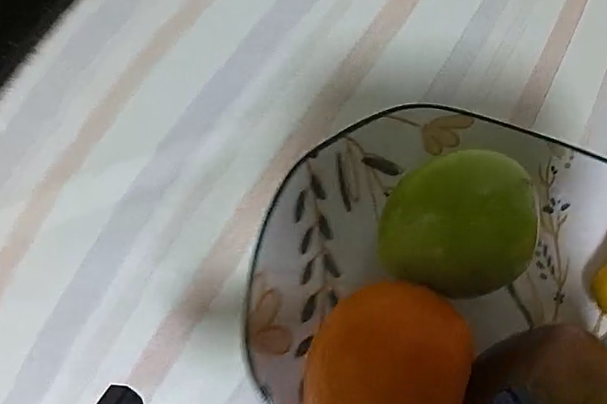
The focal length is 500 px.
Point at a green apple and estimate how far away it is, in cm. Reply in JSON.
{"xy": [457, 223], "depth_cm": 15.5}
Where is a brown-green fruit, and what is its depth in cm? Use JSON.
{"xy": [565, 365], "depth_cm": 14.2}
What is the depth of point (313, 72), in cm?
21.6
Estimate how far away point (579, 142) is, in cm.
22.4
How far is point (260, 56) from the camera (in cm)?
21.5
